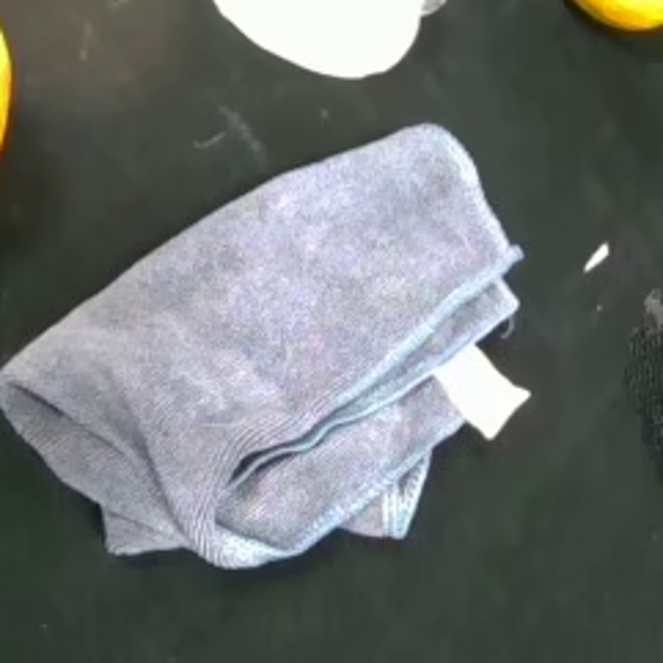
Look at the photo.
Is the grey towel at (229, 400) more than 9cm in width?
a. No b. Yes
b
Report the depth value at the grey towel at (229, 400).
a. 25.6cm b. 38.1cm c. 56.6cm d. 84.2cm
a
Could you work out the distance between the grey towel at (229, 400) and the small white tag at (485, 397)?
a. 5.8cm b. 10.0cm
b
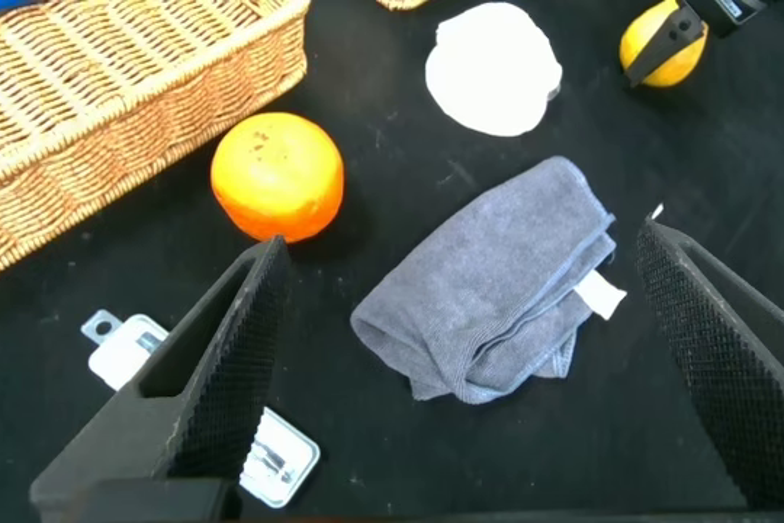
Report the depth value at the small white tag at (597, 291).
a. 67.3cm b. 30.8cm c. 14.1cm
b
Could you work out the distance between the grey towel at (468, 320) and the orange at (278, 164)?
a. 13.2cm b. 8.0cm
a
